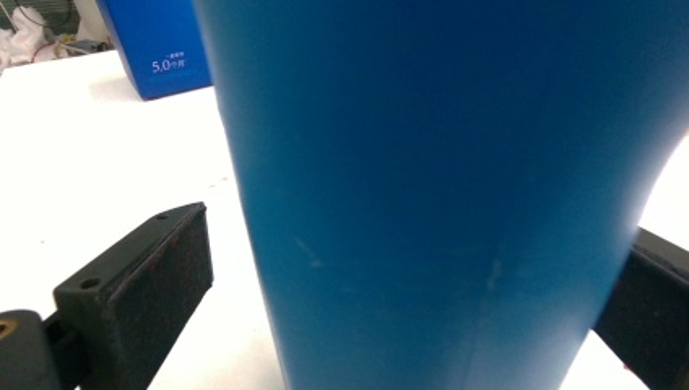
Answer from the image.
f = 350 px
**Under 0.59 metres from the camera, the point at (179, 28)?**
Yes

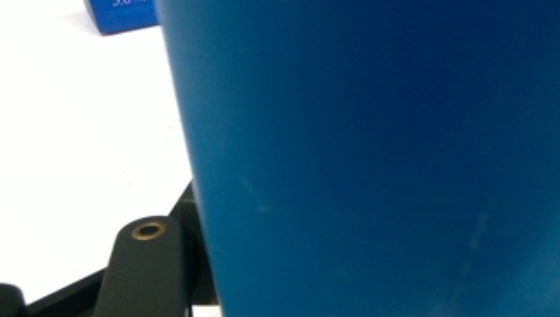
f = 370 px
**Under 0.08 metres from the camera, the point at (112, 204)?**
No

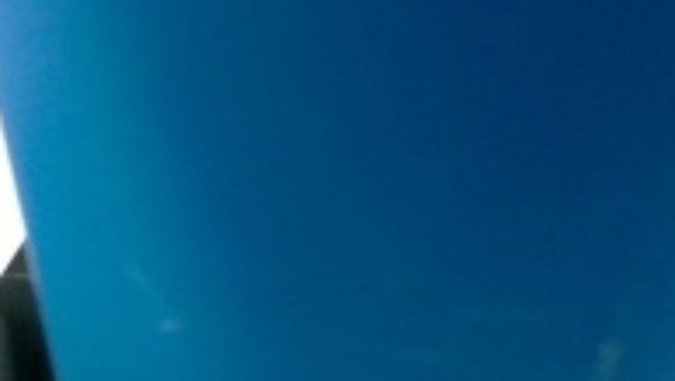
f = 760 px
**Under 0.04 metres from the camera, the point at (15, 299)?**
No

